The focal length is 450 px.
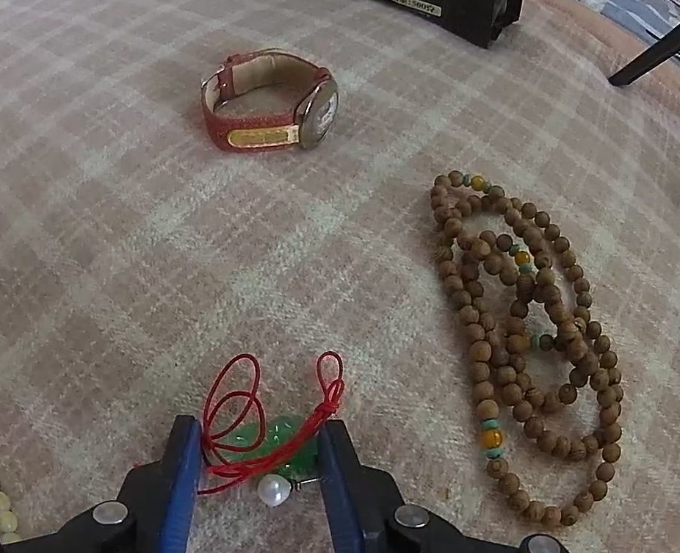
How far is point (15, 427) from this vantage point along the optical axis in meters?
0.111

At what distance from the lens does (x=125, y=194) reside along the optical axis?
16.1 centimetres

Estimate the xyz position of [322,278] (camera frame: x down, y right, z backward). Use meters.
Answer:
(0.001, -0.006, -0.150)

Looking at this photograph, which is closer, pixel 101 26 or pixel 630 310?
pixel 630 310

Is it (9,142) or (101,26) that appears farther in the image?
(101,26)

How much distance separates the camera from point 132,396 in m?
0.122

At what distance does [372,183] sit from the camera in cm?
17.6

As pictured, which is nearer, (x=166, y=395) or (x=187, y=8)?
(x=166, y=395)

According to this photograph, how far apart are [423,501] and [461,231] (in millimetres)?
89

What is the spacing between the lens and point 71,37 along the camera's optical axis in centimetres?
22.8

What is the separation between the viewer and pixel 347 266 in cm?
15.4

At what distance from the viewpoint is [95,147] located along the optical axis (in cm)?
17.4

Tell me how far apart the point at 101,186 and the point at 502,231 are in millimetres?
162

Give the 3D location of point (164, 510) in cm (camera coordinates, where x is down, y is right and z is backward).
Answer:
(4.5, -3.2, -7.3)

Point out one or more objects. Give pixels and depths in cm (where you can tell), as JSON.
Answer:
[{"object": "white pearl", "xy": [273, 490], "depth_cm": 11.1}, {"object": "brown wooden bead necklace", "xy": [529, 344]}, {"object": "red cord", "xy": [330, 406]}, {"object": "red-strap watch", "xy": [267, 114]}]

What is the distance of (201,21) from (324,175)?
15.3cm

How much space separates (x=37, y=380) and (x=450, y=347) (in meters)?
0.136

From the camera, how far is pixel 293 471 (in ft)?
0.379
